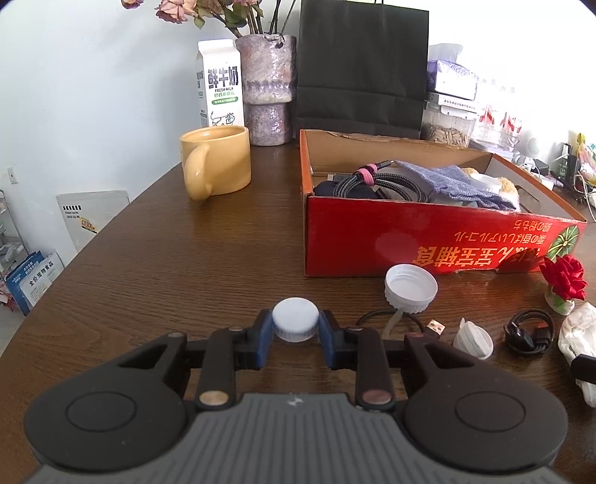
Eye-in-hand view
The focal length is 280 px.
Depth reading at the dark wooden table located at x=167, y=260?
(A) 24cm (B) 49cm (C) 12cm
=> (A) 24cm
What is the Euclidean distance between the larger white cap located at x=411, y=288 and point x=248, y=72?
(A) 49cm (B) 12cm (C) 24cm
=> (A) 49cm
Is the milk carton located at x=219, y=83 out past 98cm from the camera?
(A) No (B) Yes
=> (A) No
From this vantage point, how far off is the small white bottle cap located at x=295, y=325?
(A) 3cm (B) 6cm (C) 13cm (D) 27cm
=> (C) 13cm
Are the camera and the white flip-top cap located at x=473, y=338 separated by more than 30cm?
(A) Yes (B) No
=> (B) No
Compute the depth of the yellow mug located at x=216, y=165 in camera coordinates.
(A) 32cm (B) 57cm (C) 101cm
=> (A) 32cm
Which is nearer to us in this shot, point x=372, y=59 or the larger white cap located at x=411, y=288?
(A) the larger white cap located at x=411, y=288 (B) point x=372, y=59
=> (A) the larger white cap located at x=411, y=288
